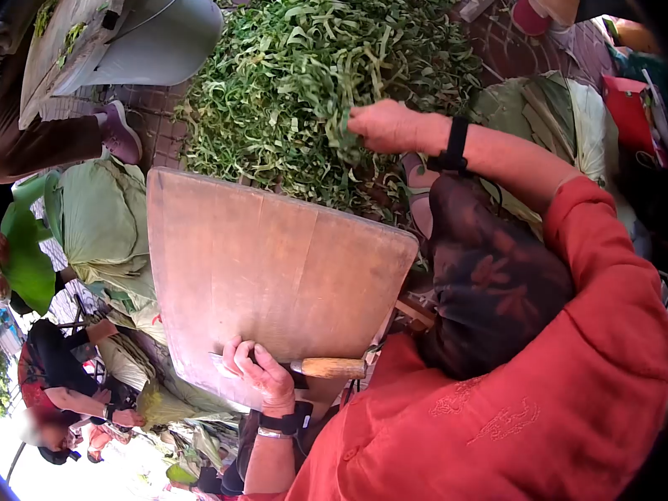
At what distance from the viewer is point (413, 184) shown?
1.508 ft

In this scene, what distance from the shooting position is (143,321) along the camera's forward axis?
0.669m

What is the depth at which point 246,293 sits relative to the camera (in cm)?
30.4

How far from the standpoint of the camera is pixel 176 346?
0.388 metres

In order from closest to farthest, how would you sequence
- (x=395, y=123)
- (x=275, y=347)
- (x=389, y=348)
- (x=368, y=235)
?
(x=368, y=235), (x=395, y=123), (x=275, y=347), (x=389, y=348)

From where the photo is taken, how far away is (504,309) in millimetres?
136

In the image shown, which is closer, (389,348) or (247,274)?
(247,274)

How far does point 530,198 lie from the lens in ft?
0.757

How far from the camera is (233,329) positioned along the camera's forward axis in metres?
0.338

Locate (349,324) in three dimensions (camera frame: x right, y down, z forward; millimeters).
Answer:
(19, 93, 312)

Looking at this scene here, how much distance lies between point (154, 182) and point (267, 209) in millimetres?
153

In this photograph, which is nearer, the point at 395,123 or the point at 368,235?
the point at 368,235

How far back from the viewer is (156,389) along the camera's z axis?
0.912 m

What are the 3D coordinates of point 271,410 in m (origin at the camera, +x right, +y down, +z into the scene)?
(-0.091, 0.244, 0.328)

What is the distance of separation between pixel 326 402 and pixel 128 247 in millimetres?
623

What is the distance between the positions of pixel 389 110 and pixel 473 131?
0.112 metres

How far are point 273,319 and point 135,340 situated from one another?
1.119 meters

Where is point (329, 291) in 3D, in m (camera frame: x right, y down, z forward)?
(-0.005, 0.047, 0.292)

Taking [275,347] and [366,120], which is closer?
[366,120]

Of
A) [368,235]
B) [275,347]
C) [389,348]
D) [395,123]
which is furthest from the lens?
[389,348]

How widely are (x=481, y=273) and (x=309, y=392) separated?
1.156 ft

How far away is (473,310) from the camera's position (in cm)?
16.0

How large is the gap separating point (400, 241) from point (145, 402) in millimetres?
1257
